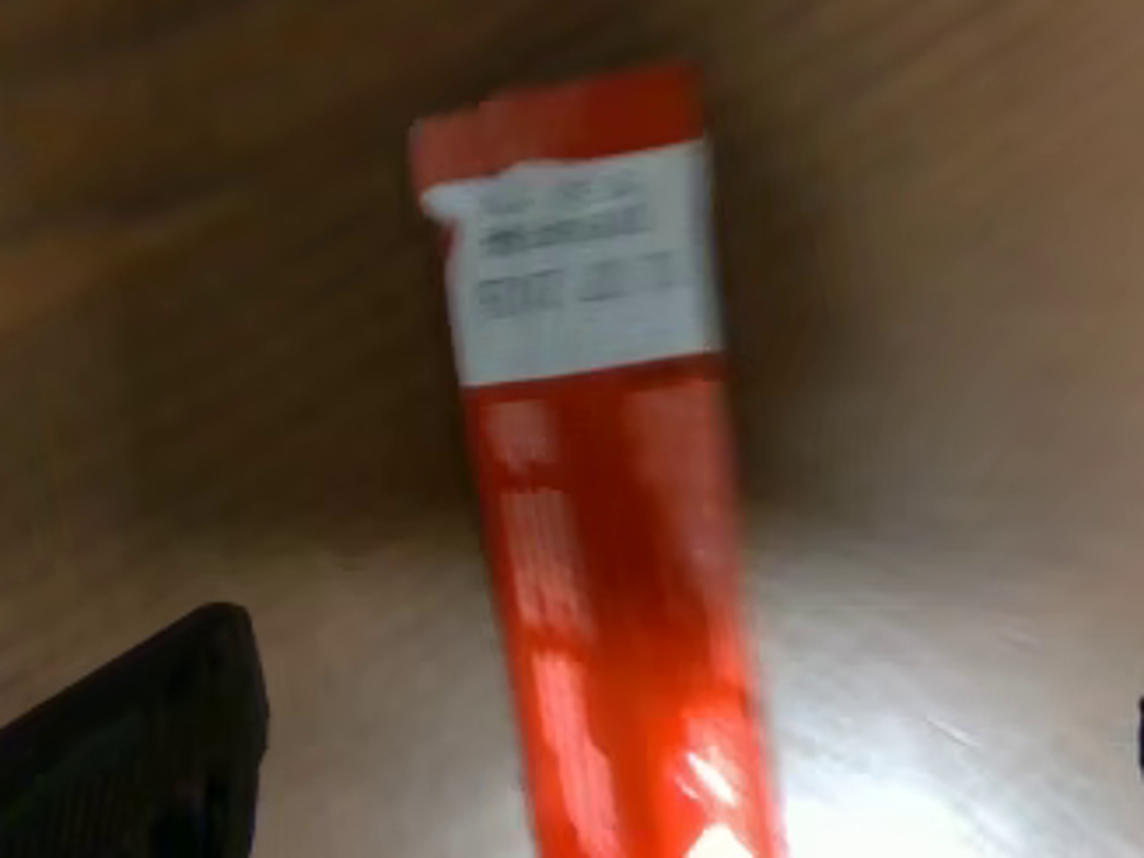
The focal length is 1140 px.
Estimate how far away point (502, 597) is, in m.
0.133
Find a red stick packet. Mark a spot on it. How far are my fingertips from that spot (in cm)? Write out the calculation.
Where the fingertips would meet: pixel (701, 688), depth ≈ 9.5 cm
Red stick packet: pixel (599, 495), depth ≈ 13.1 cm
Ahead = object depth − fingertip depth = 13.1 − 9.5 = 3.6 cm
Right of the fingertips ≈ -1.2 cm
Down from the fingertips ≈ -1.0 cm
Total distance = √(ahead² + right² + down²) = √(3.6² + (-1.2)² + (-1.0)²) = 3.9 cm
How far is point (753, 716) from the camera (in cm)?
13.9
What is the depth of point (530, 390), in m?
0.130
